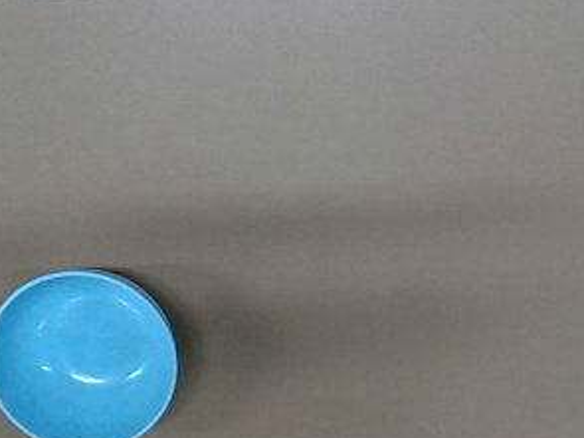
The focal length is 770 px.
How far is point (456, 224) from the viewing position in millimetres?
567

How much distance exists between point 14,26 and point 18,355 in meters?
0.236

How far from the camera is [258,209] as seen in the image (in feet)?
1.863

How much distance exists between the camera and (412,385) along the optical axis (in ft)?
1.957

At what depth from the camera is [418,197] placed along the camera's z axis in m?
0.563

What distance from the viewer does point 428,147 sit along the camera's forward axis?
55.5 cm

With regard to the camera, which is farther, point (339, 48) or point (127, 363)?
point (127, 363)

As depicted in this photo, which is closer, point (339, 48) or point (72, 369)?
point (339, 48)

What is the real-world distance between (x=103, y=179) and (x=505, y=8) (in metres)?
0.314

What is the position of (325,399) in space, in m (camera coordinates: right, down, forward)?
(0.027, 0.139, 0.601)

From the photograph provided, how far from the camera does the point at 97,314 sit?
0.578 m

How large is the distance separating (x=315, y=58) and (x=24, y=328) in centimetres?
28.6

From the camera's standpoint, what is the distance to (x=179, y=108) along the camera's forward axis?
1.812 ft

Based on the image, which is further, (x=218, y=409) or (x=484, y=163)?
(x=218, y=409)

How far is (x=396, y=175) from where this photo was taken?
0.560m

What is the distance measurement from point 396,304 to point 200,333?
15.1cm

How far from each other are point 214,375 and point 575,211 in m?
0.299

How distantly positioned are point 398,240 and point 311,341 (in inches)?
4.04

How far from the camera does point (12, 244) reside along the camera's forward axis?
0.579m

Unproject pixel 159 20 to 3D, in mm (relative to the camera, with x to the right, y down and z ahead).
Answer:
(-93, -140, 539)

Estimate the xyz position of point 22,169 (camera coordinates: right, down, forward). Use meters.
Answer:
(-0.197, -0.037, 0.566)
